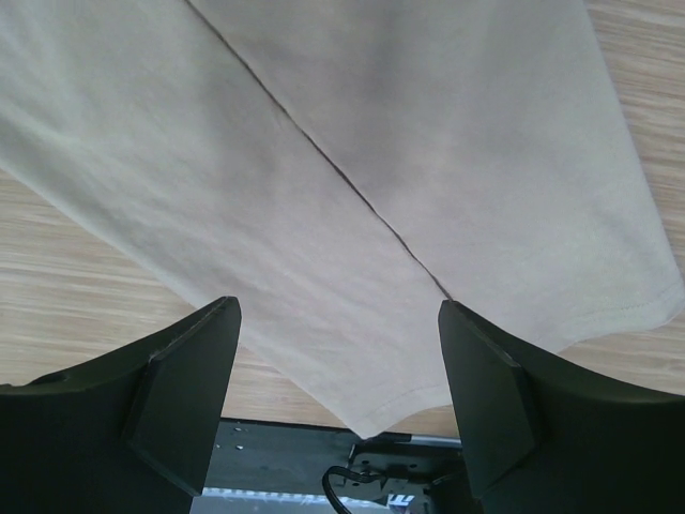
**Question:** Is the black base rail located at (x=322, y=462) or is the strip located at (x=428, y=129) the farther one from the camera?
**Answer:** black base rail

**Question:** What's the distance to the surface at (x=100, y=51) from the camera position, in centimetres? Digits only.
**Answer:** 16.0

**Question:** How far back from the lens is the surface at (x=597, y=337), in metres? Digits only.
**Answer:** 0.267

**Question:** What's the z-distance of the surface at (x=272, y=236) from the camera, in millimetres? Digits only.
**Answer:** 215

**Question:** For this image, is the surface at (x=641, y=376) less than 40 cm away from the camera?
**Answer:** yes

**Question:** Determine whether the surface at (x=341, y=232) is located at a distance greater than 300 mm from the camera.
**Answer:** no

